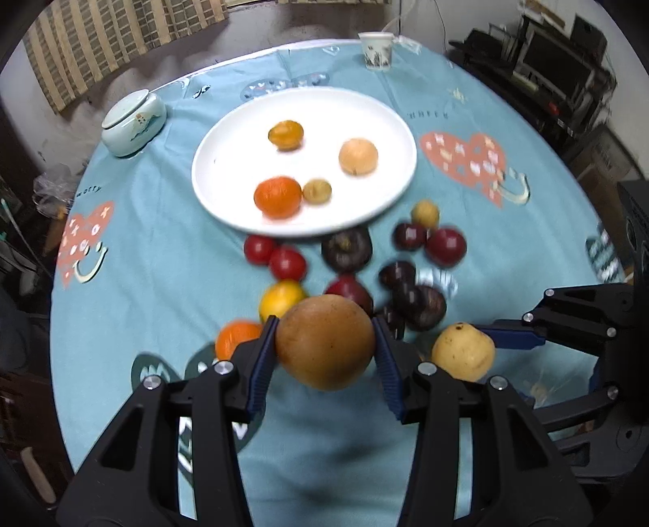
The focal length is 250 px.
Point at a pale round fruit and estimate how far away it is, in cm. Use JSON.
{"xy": [358, 156], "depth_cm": 23.9}
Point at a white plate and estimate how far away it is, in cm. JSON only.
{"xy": [227, 161], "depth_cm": 27.5}
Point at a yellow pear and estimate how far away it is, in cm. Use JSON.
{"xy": [463, 351], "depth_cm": 11.4}
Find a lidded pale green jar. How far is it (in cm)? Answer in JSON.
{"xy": [133, 121], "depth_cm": 27.4}
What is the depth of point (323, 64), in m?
0.407
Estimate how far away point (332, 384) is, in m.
0.097
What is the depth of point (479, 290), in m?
0.207
